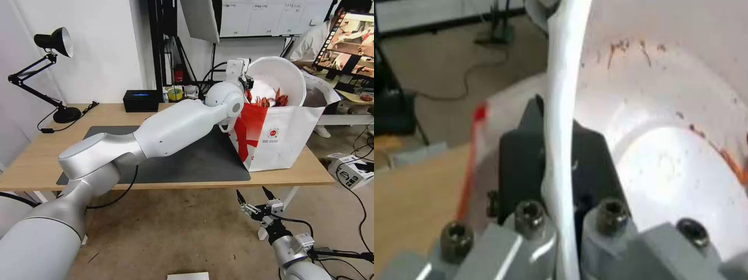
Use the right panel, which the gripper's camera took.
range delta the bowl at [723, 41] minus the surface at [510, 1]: -278.0 cm
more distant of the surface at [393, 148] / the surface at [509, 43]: the surface at [509, 43]
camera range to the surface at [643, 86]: 21.6 cm
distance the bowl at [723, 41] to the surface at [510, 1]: 294.9 cm
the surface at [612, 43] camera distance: 21.0 cm
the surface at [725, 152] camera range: 22.7 cm
